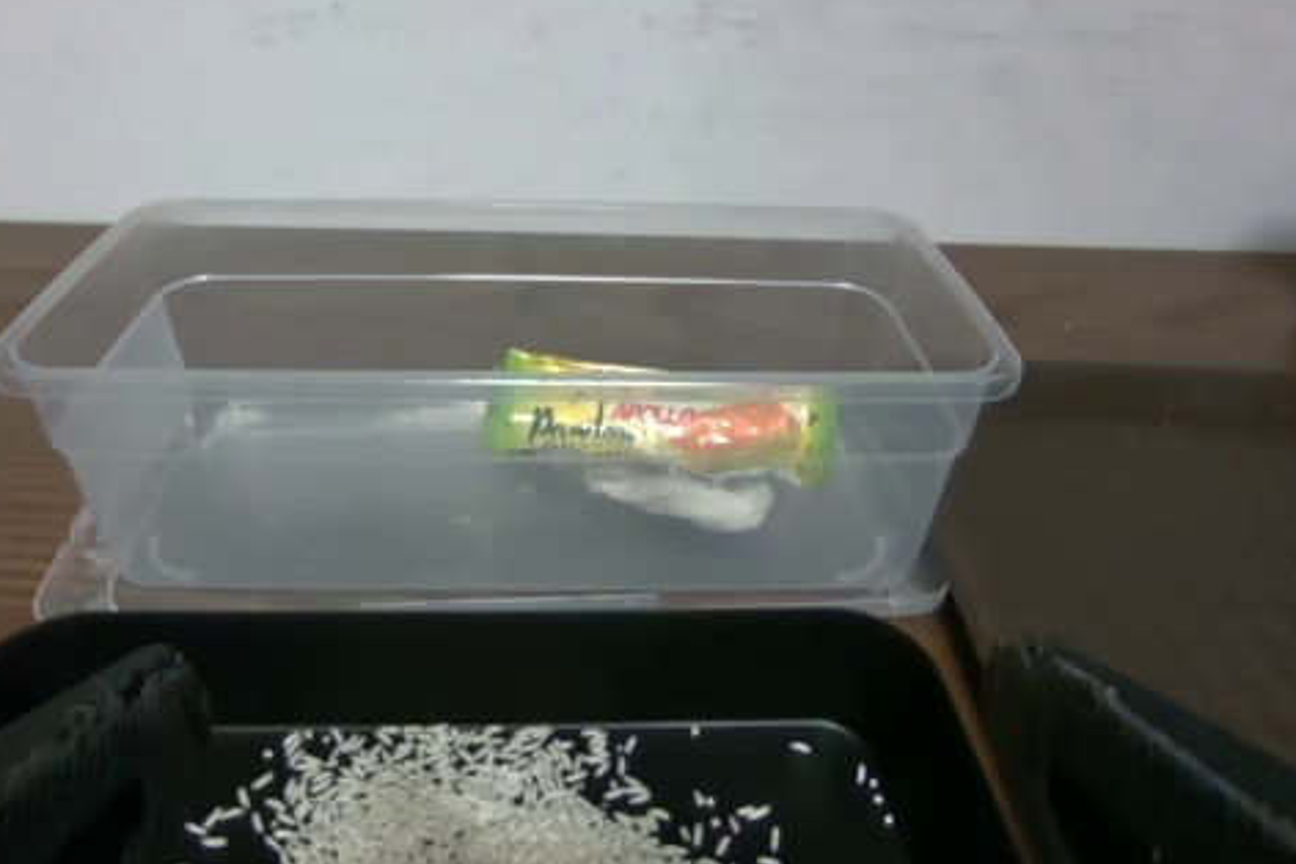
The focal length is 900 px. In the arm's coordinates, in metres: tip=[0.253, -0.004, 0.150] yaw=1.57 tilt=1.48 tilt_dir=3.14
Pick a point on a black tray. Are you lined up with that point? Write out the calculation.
Black tray: at (780, 678)
Where the gripper would land if lowered straight down: below the image
Error right in the image ≈ 0.068 m
Error up in the image ≈ 0.127 m
Image right, in the arm's axes = (cos(yaw), sin(yaw)) = (cos(1.57), sin(1.57)) = (0.001, 1.000)
Image up, in the arm's axes = (-sin(yaw), cos(yaw)) = (-1.000, 0.001)
Move = error right * image right + error up * image up = 0.068 * (0.001, 1.000) + 0.127 * (-1.000, 0.001) = (-0.127, 0.068) m
New position = tip + move = (0.253, -0.004) + (-0.127, 0.068) = (0.126, 0.064) m
Distance to move = sqrt((-0.127)^2 + 0.068^2) = 0.144 m
Lined up (within 0.02 m)? 0.144 >= 0.02, so no
